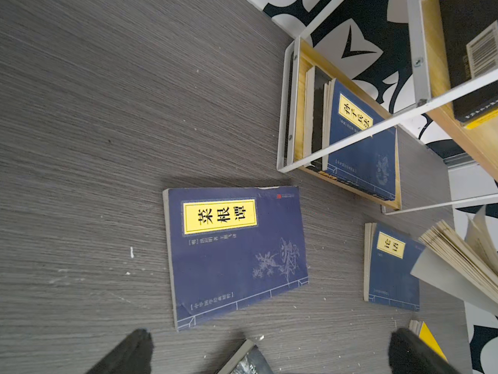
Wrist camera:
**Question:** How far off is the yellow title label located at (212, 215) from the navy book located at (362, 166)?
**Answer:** 24.6 centimeters.

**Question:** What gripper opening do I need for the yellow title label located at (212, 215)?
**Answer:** 3.0 centimeters.

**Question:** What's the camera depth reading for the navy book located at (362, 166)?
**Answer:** 39.8 centimeters.

